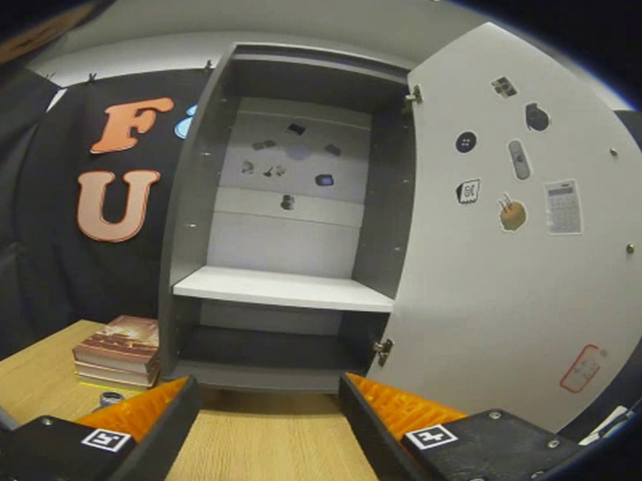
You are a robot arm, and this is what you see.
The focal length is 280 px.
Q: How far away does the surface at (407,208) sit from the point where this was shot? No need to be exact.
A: roughly 52 centimeters
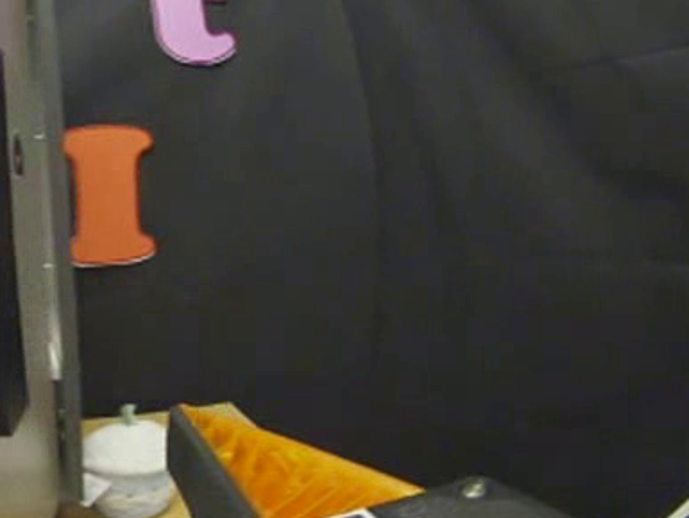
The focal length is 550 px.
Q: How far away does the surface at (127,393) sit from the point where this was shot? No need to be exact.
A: roughly 101 centimeters
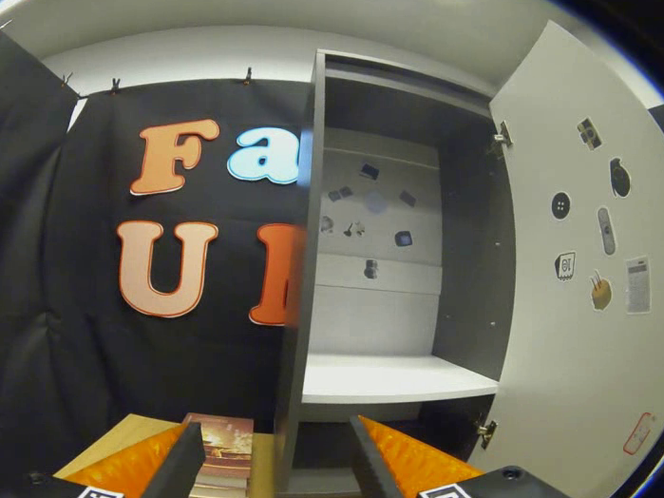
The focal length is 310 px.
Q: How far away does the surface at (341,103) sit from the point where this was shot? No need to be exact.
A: roughly 58 centimeters
